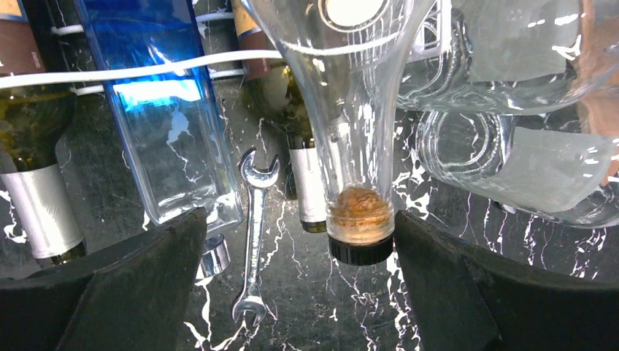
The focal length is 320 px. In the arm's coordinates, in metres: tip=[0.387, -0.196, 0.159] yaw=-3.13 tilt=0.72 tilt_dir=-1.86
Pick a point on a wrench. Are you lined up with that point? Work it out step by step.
Wrench: pixel (260, 179)
Spot straight below the gripper: (262, 168)
Gap right in the picture ≈ -0.001 m
Gap up in the picture ≈ -0.010 m
Picture right, in the arm's axes = (cos(yaw), sin(yaw)) = (cos(-3.13), sin(-3.13)) = (-1.000, -0.012)
Picture up, in the arm's axes = (-sin(yaw), cos(yaw)) = (0.012, -1.000)
Move = gap right × picture right + gap up × picture up = -0.001 × (-1.000, -0.012) + (-0.010) × (0.012, -1.000) = (0.001, 0.010) m
Target = tip + move = (0.387, -0.196) + (0.001, 0.010) = (0.388, -0.186) m
Length of the move = √(0.001² + 0.010²) = 0.010 m
Lined up (within 0.02 m)? 0.010 < 0.02, so yes
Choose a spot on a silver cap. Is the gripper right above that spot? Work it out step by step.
Silver cap: pixel (215, 256)
Spot straight below the gripper: (262, 168)
Gap right in the picture ≈ -0.043 m
Gap up in the picture ≈ -0.056 m
Picture right, in the arm's axes = (cos(yaw), sin(yaw)) = (cos(-3.13), sin(-3.13)) = (-1.000, -0.012)
Picture up, in the arm's axes = (-sin(yaw), cos(yaw)) = (0.012, -1.000)
Move = gap right × picture right + gap up × picture up = -0.043 × (-1.000, -0.012) + (-0.056) × (0.012, -1.000) = (0.042, 0.057) m
Target = tip + move = (0.387, -0.196) + (0.042, 0.057) = (0.429, -0.139) m
Length of the move = √(0.042² + 0.057²) = 0.071 m
Lined up (within 0.02 m)? 0.071 ≥ 0.02, so no
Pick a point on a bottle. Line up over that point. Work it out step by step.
Bottle: pixel (37, 107)
Spot straight below the gripper: (262, 168)
Gap right in the picture ≈ -0.139 m
Gap up in the picture ≈ 0.052 m
Picture right, in the arm's axes = (cos(yaw), sin(yaw)) = (cos(-3.13), sin(-3.13)) = (-1.000, -0.012)
Picture up, in the arm's axes = (-sin(yaw), cos(yaw)) = (0.012, -1.000)
Move = gap right × picture right + gap up × picture up = -0.139 × (-1.000, -0.012) + 0.052 × (0.012, -1.000) = (0.140, -0.050) m
Target = tip + move = (0.387, -0.196) + (0.140, -0.050) = (0.527, -0.246) m
Length of the move = √(0.140² + (-0.050)²) = 0.149 m
Lined up before the move (within 0.02 m)? 0.149 ≥ 0.02, so no
